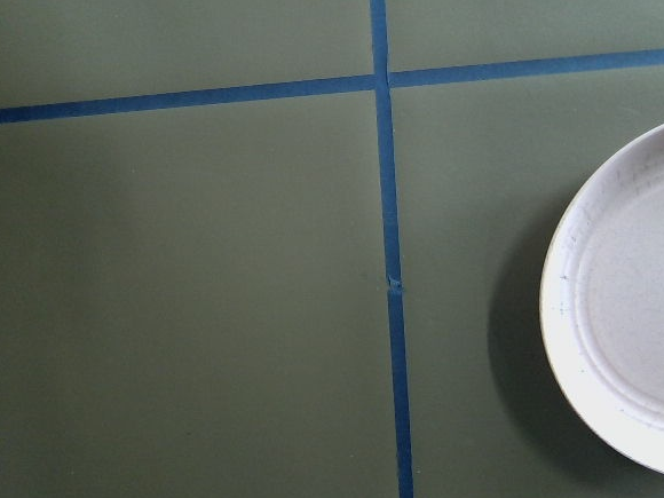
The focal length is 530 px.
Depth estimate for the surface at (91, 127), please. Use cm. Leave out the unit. 36.2
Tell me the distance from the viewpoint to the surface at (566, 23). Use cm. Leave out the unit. 34.3
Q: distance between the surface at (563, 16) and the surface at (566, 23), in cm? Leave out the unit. 0.5
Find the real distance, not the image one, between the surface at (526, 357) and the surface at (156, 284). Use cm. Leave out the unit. 25.6
